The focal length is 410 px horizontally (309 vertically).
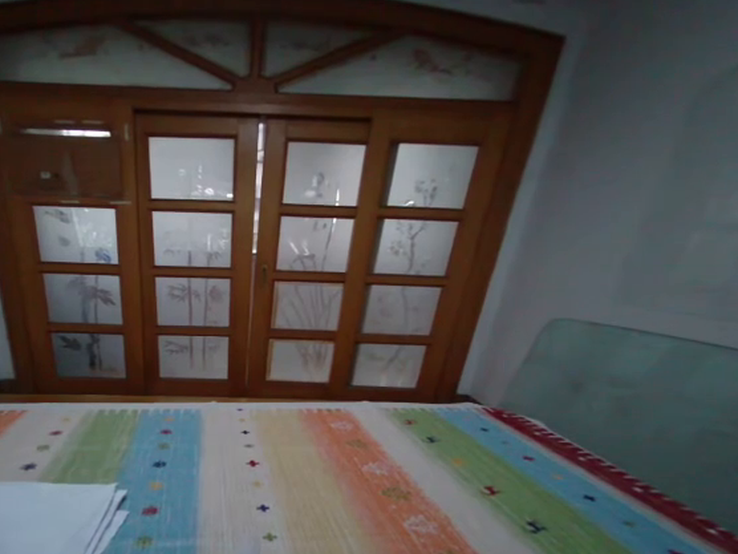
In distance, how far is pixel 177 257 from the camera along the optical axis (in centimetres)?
207.8

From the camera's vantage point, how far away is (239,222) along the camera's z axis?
2176 mm

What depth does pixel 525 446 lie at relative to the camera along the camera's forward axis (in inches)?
32.30

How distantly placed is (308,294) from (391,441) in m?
1.703

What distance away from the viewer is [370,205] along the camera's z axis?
7.472ft

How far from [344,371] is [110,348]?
140.7 centimetres

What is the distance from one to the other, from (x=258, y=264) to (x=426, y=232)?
0.895 meters

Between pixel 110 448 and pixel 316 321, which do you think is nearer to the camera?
pixel 110 448

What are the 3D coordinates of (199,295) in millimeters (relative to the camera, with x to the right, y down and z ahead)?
(-922, 107, 2218)

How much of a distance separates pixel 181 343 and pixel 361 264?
1.167 m

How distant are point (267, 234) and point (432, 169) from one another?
0.858 m

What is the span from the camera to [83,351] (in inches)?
78.82

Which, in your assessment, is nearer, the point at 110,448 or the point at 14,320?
the point at 110,448

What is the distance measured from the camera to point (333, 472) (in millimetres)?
586

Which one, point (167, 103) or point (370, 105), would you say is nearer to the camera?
point (167, 103)

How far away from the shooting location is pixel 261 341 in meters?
2.329

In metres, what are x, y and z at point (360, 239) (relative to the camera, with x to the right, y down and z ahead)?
(-0.050, -0.248, 2.284)

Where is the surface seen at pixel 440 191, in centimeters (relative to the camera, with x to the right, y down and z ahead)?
(31.9, -53.2, 240.3)

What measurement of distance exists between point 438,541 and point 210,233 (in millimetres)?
2004

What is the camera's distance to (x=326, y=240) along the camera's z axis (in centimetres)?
230.1

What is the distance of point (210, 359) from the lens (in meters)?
2.280
